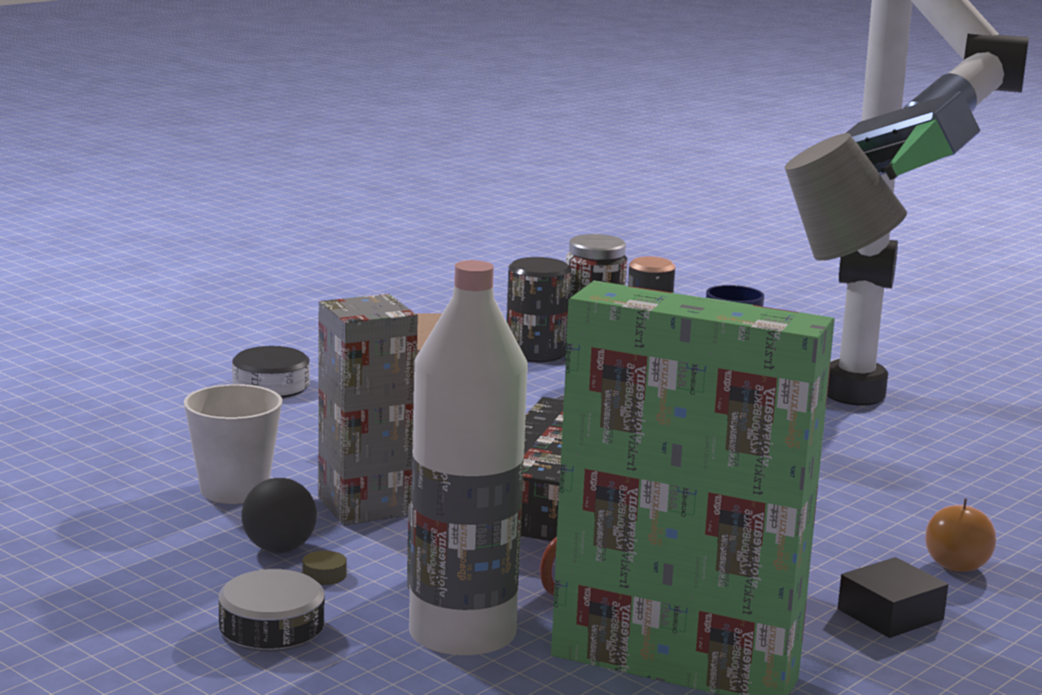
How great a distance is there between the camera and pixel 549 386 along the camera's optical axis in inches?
80.35

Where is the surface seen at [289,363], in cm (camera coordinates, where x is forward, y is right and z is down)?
(197.5, -25.4, 1.7)

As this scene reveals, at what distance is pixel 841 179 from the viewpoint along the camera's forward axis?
5.150 feet

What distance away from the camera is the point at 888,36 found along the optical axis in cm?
185.1

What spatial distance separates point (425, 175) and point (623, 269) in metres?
0.905

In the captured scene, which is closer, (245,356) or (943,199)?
(245,356)

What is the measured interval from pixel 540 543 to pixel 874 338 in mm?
558

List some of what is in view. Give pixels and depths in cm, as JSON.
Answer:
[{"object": "can", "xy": [273, 369], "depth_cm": 195.7}, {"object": "bottle", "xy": [467, 474], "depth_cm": 138.9}]

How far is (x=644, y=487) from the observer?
1.368 metres

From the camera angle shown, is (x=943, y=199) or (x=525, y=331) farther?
(x=943, y=199)

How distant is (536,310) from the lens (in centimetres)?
209.1

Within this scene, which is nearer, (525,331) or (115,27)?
(525,331)

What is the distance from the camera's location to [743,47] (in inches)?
171.39

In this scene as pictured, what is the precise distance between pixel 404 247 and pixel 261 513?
1034 millimetres

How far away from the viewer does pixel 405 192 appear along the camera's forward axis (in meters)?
2.866

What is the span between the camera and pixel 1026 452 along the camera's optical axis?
1.903 metres

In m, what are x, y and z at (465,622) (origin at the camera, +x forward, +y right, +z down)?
(1.430, -0.044, 0.218)

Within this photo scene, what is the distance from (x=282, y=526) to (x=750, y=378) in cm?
47.3
